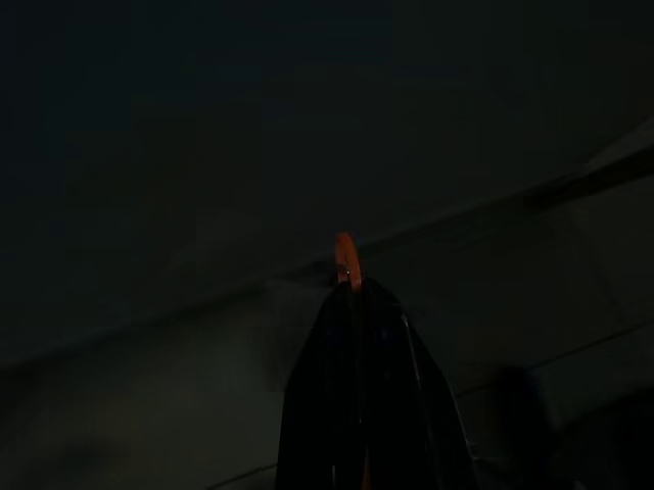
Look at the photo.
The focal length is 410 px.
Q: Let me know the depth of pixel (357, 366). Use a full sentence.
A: Seen from the camera, pixel (357, 366) lies at a depth of 7.6 cm.
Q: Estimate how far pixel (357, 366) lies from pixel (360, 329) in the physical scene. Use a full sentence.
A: From pixel (360, 329) to pixel (357, 366) it is 0.9 cm.
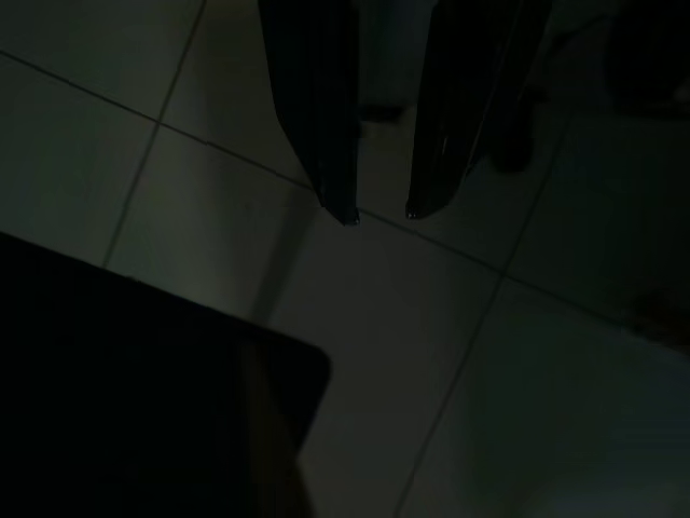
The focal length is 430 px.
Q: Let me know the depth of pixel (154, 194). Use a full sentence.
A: Seen from the camera, pixel (154, 194) lies at a depth of 64.3 cm.
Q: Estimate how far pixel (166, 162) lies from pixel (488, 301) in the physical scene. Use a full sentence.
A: From pixel (488, 301) to pixel (166, 162) it is 55.8 cm.
